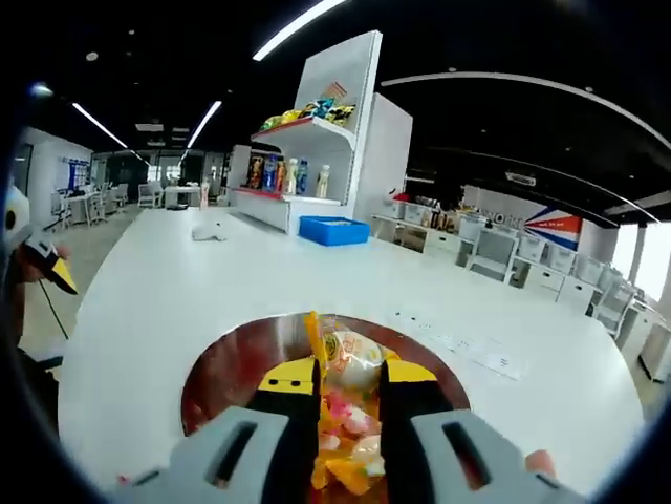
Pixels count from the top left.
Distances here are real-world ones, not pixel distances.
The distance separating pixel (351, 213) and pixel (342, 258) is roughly 507 mm.
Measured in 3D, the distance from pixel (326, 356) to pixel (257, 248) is 658 mm.
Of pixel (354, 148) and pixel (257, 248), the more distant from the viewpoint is pixel (354, 148).
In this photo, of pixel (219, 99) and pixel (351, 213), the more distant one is pixel (219, 99).
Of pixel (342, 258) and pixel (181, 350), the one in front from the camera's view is pixel (181, 350).
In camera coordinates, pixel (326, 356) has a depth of 98 mm.
